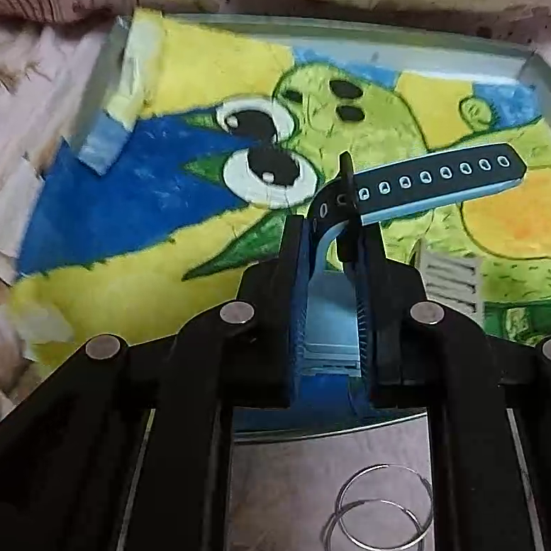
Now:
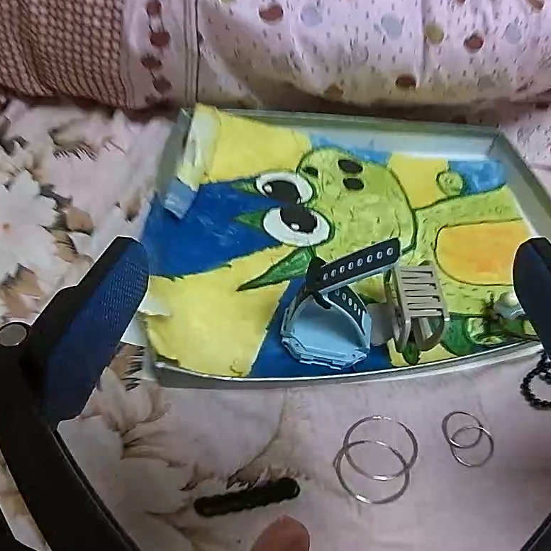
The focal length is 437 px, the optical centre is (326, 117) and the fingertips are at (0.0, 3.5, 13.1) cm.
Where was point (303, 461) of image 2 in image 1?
[278, 534]
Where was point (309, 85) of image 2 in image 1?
out of view
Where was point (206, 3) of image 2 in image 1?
out of view
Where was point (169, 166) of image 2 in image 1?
[95, 96]
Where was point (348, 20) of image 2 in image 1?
out of view
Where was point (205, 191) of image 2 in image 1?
[144, 128]
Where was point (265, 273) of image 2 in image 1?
[224, 251]
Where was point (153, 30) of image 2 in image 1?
out of view
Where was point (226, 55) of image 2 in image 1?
out of view
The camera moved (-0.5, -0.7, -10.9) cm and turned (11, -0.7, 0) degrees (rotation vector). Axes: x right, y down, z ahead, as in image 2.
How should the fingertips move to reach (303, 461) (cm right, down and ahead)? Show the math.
Same point in image 1: (278, 534)
Lens distortion: too large to triangulate
Depth ≈ 18.8 cm
Right of the camera ≈ -1.3 cm
Down from the camera ≈ 19.3 cm
From the fingertips = (right, down, depth) - fingertips = (-1.3, 19.3, 18.8) - (0.0, 3.5, 13.1) = (-1.3, 15.8, 5.7) cm
Between the fingers? no
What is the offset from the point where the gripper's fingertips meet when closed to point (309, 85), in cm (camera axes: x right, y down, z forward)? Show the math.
Same point in image 1: out of view, so can't triangulate
Depth ≈ 38.8 cm
Right of the camera = (x - centre x) * depth / focal length = (309 - 326) * 38.8 / 437 = -1.5 cm
Down from the camera = (y - centre y) * depth / focal length = (85 - 117) * 38.8 / 437 = -2.8 cm
From the fingertips = (right, down, depth) - fingertips = (-1.5, -2.8, 38.8) - (0.0, 3.5, 13.1) = (-1.5, -6.3, 25.7) cm
Between the fingers? no
